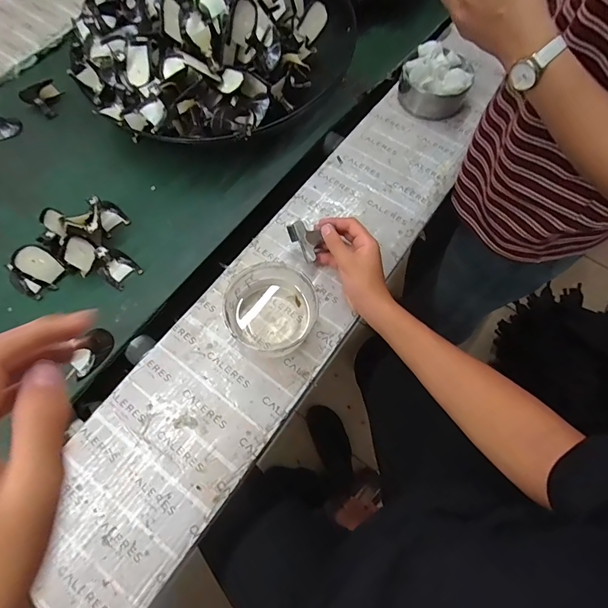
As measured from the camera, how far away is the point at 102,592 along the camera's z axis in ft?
1.36

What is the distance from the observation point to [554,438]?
0.35 meters

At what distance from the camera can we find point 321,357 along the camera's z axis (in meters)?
0.52

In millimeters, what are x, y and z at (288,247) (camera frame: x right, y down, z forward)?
(-23, -85, 578)

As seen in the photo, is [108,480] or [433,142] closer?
[108,480]

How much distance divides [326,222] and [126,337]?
32.5cm

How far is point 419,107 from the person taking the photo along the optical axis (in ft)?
2.23

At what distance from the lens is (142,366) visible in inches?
20.01

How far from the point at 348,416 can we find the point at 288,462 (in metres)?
0.25

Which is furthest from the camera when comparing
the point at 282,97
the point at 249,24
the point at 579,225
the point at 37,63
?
the point at 37,63

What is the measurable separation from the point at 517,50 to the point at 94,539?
68.4 cm

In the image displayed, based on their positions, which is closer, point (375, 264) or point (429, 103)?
point (375, 264)

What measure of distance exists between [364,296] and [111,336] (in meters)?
0.36

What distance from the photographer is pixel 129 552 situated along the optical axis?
42.9cm

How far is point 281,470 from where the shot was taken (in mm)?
1235

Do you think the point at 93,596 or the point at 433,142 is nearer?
the point at 93,596

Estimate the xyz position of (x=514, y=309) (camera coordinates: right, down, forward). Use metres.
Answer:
(0.781, 0.020, 1.418)

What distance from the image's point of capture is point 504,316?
1391 millimetres

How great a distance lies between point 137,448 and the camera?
1.538 ft

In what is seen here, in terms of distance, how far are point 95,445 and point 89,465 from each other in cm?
2.3

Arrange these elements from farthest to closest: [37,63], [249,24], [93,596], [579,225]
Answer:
[37,63] → [249,24] → [579,225] → [93,596]

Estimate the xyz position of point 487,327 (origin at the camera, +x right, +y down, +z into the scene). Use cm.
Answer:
(66.3, 8.5, 138.3)

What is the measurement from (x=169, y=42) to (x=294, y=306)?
1.471 ft
